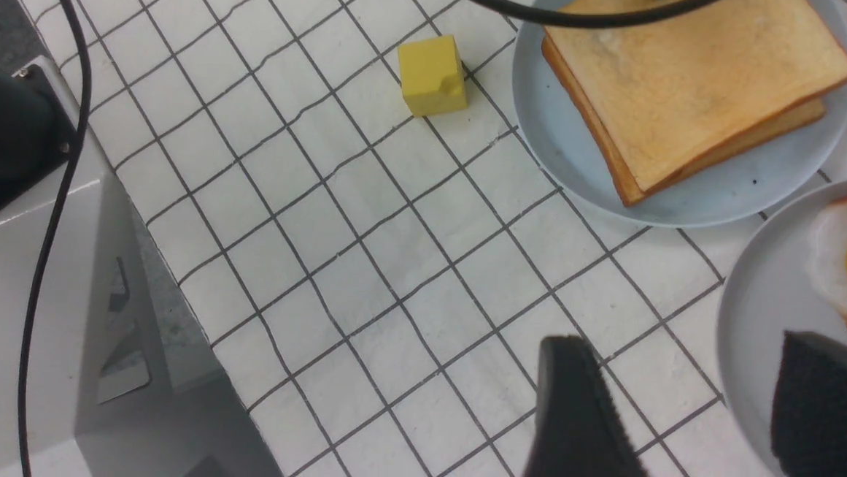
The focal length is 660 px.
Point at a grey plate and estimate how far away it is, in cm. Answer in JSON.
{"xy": [770, 304], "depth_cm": 36.4}
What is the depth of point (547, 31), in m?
0.378
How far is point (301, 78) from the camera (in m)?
0.457
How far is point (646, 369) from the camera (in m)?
0.372
